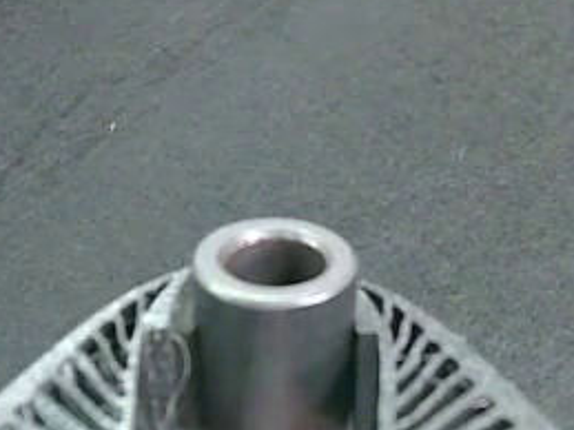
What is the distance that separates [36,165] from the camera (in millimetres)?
270

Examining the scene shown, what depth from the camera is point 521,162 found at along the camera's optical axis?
27.3 cm

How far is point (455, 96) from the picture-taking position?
0.939 feet

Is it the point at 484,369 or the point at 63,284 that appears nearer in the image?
the point at 484,369

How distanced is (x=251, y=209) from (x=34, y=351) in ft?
0.210

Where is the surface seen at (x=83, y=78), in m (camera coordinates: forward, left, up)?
(0.287, 0.058, 0.039)

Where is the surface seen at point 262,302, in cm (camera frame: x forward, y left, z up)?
(11.5, 0.3, -1.0)

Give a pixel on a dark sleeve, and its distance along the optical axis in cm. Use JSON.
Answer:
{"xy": [269, 395], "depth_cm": 12.1}

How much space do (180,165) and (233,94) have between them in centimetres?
2.9

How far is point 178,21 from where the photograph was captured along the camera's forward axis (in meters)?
0.301

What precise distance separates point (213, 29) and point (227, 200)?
0.062 metres

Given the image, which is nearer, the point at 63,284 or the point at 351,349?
the point at 351,349

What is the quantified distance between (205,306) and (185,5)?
20.1 cm

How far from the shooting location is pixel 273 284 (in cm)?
13.0

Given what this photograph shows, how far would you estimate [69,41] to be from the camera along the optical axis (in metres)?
0.295

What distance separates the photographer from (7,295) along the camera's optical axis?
24.9cm

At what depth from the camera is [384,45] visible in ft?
0.973
